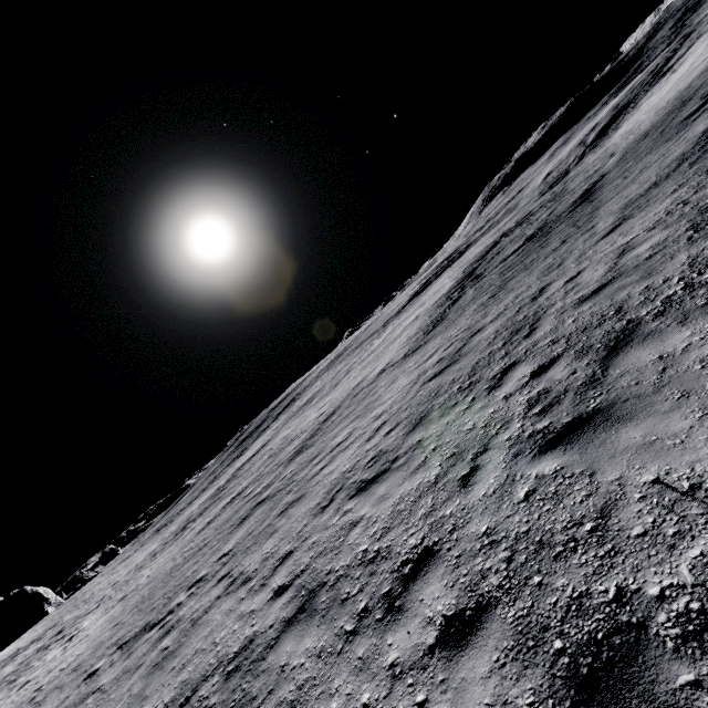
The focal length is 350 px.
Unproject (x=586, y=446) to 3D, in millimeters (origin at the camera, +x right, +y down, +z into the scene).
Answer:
(2459, 975, 3738)

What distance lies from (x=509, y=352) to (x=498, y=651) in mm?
5813

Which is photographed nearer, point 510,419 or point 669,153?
point 510,419

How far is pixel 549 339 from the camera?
6.63 m

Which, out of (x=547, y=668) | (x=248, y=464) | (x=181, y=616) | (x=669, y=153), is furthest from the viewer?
(x=248, y=464)

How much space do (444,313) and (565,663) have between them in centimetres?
1624

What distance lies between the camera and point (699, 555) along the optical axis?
228cm

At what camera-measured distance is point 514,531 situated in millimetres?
3486

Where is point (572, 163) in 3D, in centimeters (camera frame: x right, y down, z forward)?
(1955, -1707, 3167)

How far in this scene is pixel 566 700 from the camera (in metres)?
2.17

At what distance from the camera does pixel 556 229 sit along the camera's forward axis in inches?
575

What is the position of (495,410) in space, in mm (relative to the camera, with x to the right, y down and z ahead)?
(2325, 939, 5836)

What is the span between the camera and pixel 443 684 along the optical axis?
9.12 ft

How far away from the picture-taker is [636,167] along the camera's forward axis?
13172 millimetres

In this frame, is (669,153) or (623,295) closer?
(623,295)

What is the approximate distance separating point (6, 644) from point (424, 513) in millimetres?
73352

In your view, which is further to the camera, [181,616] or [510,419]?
[181,616]

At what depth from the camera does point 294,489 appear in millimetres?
11305

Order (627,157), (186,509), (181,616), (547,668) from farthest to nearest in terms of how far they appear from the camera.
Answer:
(186,509) > (627,157) > (181,616) > (547,668)

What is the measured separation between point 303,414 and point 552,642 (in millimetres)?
30149

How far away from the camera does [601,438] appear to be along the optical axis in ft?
12.1

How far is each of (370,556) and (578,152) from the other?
40935 mm

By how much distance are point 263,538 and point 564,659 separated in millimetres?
8557
